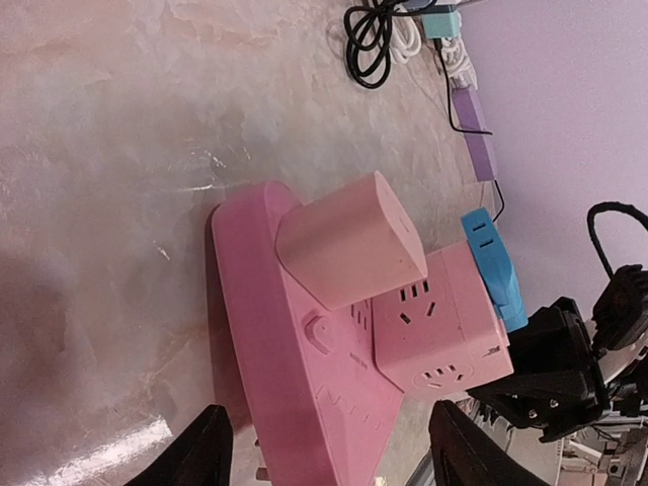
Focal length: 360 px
the point at [295, 392] camera depth: 11 cm.
the point at [448, 160] camera depth: 43 cm.
the point at [32, 344] camera depth: 9 cm.
the point at [587, 15] camera depth: 50 cm.
the point at [326, 150] camera depth: 22 cm.
the point at [480, 84] camera depth: 68 cm.
the point at [138, 118] depth value: 13 cm.
